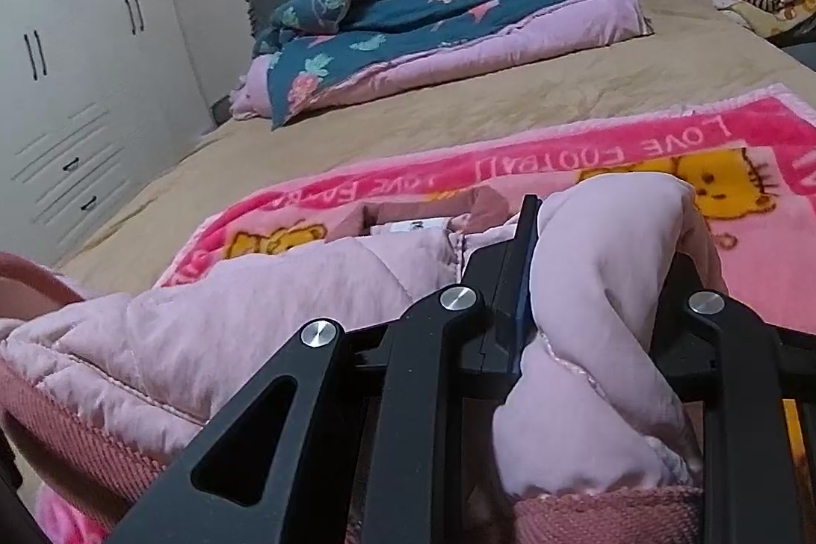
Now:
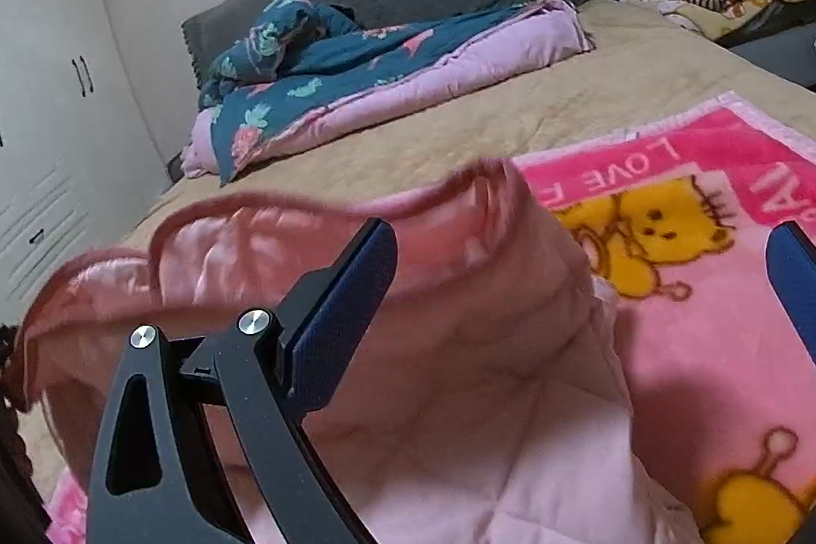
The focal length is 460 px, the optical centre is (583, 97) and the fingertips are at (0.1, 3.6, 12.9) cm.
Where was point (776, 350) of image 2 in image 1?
[806, 290]
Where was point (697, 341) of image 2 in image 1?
[741, 280]
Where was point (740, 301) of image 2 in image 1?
[778, 252]
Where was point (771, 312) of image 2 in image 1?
[804, 262]
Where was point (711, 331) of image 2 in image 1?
[752, 273]
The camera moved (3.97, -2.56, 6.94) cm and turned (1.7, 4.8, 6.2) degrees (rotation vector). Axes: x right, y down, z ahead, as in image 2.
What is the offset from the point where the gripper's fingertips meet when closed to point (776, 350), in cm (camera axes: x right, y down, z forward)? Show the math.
In image 1: (806, 290)
Lens distortion: too large to triangulate
Depth ~ 27.2 cm
Right of the camera ~ 13.9 cm
Down from the camera ~ 18.2 cm
Offset = (right, down, depth) - fingertips = (13.9, 18.2, 27.2) - (0.1, 3.6, 12.9) = (13.8, 14.6, 14.3) cm
Would the fingertips close on that exact spot? no
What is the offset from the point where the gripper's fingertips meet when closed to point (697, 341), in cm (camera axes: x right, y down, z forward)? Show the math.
In image 1: (741, 280)
Lens distortion: too large to triangulate
Depth ~ 30.6 cm
Right of the camera ~ 8.7 cm
Down from the camera ~ 18.5 cm
Offset = (right, down, depth) - fingertips = (8.7, 18.5, 30.6) - (0.1, 3.6, 12.9) = (8.6, 14.9, 17.7) cm
Would the fingertips close on that exact spot? no
